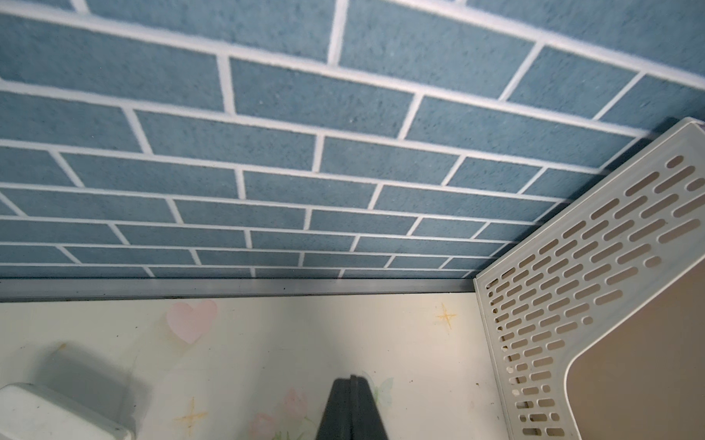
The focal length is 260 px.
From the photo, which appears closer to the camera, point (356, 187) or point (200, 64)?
point (200, 64)

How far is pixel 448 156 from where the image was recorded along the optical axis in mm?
231

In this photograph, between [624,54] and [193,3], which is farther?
[624,54]

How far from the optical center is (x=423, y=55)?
16.7 centimetres

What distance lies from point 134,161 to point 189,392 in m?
0.212

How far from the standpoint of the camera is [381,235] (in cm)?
31.5

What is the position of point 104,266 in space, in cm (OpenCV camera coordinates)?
(-29.3, 5.1, 30.1)

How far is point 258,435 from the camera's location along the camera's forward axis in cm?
24.6

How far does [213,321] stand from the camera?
0.973 ft

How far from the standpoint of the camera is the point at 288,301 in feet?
1.075

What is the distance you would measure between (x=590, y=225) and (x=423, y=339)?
0.725 feet

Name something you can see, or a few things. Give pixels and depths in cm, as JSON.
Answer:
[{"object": "small white box", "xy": [54, 419], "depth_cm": 19.7}]

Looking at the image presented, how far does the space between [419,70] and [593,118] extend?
0.521ft

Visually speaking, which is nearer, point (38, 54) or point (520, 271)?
point (38, 54)

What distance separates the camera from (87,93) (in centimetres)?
16.1

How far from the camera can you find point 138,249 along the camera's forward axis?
0.284 meters

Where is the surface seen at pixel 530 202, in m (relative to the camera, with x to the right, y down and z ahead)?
(0.200, -0.017, 0.296)

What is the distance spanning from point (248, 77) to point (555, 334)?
0.372m
